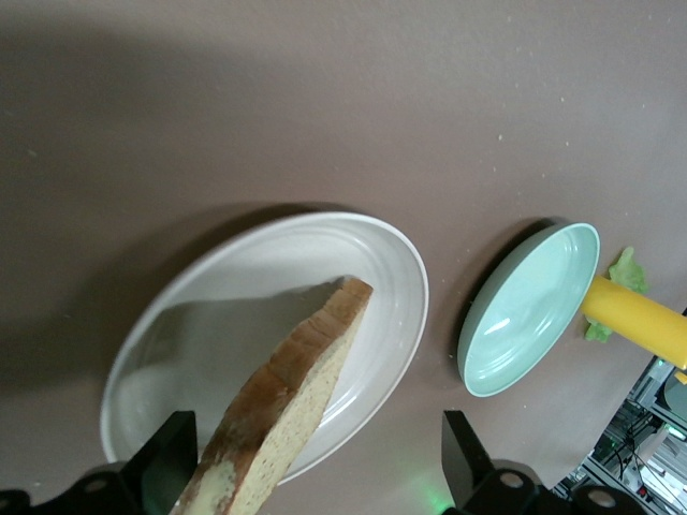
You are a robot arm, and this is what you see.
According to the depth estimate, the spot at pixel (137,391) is 7.8 in from the camera.
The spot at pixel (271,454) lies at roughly 6.6 in from the camera.
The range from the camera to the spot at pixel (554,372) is 25.3 in.
